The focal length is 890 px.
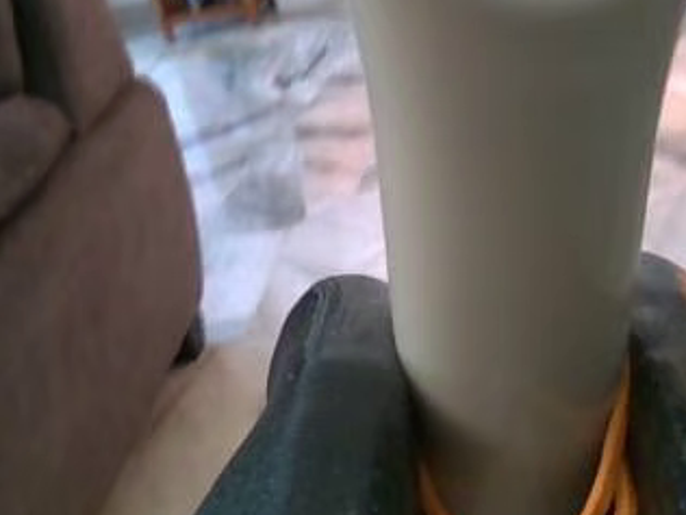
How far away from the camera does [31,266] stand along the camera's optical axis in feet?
3.14

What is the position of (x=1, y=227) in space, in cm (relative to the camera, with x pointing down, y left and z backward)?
(-3.1, 34.4, -93.9)

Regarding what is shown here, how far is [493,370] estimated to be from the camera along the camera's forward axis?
0.227ft

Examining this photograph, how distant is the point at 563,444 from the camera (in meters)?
0.07

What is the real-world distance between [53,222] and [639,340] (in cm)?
98.0

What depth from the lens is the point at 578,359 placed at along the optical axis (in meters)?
0.07

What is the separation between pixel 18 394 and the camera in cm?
92.9

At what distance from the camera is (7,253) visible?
0.94m

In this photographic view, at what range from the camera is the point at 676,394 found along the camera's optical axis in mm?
65

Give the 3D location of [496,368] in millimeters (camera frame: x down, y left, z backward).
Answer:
(9, -12, -69)

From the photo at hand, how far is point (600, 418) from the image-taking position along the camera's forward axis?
2.76 inches

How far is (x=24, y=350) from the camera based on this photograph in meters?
0.94

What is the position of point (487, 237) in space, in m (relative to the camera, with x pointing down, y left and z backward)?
(-0.001, -0.011, -0.064)
